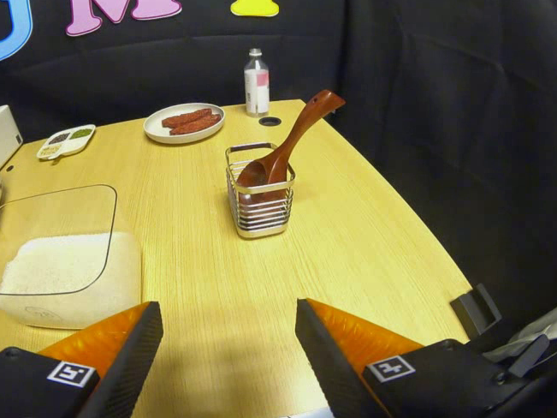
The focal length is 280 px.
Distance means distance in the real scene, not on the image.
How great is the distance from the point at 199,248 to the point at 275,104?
576 millimetres

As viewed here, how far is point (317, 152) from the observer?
55.0cm

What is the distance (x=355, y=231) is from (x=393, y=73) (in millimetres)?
728

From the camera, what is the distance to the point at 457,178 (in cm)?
73.2

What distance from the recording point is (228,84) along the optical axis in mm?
815

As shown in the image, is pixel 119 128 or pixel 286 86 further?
pixel 286 86

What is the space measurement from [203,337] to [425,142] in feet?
2.861

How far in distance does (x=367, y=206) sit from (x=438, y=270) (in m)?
0.167

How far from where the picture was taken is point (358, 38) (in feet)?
2.653

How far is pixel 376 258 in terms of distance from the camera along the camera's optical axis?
35.3 centimetres

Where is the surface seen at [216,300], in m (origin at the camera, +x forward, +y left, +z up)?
(0.295, 0.066, -0.120)

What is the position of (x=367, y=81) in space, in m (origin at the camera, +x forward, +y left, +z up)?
(0.878, -0.353, 0.513)

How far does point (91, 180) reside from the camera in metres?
0.454

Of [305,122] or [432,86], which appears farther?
[432,86]

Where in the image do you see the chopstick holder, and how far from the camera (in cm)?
(261,201), 33.9 cm

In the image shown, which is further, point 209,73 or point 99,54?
point 209,73

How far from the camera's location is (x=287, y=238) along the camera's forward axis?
37.6cm

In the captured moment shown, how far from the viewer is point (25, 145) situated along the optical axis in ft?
1.811
